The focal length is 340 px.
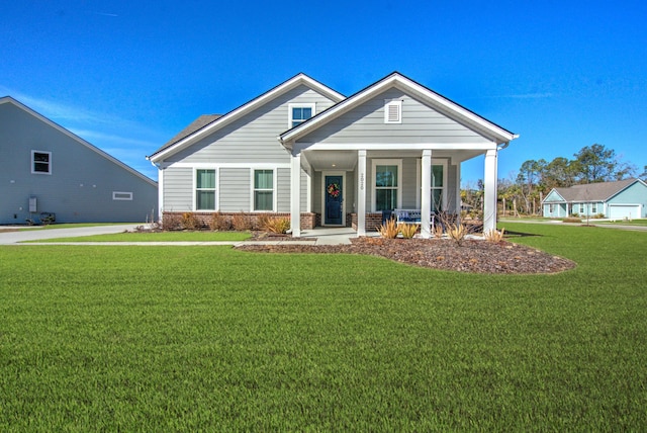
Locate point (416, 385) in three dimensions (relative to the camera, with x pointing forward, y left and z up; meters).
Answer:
(2.37, -0.65, -1.18)

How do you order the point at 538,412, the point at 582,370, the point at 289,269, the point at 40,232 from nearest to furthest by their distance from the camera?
the point at 538,412, the point at 582,370, the point at 289,269, the point at 40,232

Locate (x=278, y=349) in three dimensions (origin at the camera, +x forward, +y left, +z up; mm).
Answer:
(2947, 391, -1156)

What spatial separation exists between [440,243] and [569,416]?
25.0 ft

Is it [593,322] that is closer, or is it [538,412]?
[538,412]

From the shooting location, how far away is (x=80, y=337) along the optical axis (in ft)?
10.5

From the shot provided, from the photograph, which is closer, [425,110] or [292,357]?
[292,357]

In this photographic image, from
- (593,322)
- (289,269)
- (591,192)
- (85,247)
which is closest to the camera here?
(593,322)

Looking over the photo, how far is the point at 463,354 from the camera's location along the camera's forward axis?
112 inches

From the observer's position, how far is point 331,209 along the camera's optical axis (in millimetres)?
16828

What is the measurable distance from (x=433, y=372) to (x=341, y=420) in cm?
90

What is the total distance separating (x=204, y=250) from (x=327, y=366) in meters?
6.80

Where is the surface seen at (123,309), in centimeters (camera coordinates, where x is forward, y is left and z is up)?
(404, 238, -110)

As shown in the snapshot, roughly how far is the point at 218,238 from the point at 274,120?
6695mm

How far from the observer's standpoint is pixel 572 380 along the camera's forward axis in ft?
8.07

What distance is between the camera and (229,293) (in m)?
4.71

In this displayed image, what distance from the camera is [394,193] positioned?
14.6m

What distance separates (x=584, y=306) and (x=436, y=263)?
2823 mm

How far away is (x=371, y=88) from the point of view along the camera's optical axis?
11.3m

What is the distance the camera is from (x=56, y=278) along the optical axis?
5.50 m

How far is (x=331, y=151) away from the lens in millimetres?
12250

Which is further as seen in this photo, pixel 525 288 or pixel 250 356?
pixel 525 288

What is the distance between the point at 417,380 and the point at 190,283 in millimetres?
3925
